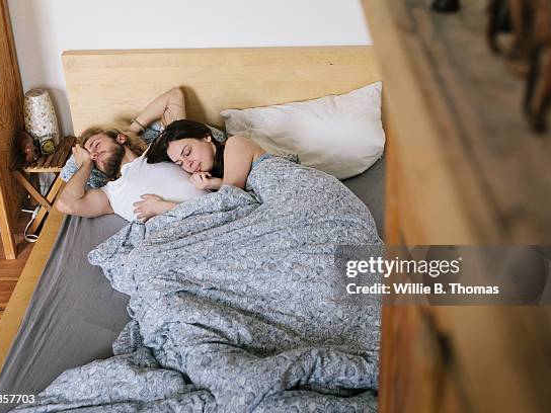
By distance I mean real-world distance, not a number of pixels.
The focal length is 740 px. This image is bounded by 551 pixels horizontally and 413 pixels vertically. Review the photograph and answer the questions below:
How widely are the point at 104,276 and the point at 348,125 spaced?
104 centimetres

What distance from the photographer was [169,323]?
1.84 metres

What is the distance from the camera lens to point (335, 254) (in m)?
1.99

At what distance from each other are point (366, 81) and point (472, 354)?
2547 millimetres

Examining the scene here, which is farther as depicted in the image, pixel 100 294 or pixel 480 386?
pixel 100 294

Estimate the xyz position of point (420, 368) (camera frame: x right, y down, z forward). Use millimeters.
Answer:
(105, 118, 537)

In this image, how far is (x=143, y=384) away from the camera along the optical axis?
1.68m

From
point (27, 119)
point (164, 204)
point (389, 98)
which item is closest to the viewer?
point (389, 98)

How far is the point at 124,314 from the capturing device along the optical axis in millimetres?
2056

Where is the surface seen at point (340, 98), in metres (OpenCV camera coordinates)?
(0.25, -0.41, 2.79)

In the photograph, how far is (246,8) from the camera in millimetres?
2774

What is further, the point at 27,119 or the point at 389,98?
the point at 27,119

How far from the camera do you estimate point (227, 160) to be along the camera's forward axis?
7.72ft

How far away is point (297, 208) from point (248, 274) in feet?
0.82

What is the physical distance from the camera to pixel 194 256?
203 centimetres

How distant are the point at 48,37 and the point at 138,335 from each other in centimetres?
143

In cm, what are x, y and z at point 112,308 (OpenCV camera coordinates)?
(-46, 29, 208)

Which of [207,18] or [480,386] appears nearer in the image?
[480,386]

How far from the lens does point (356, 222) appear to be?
82.1 inches

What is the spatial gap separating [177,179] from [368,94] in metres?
0.82

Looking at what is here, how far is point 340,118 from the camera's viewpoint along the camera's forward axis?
2.71 metres

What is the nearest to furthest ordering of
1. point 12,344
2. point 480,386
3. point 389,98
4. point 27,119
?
point 480,386
point 389,98
point 12,344
point 27,119

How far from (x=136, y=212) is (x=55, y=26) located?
881mm
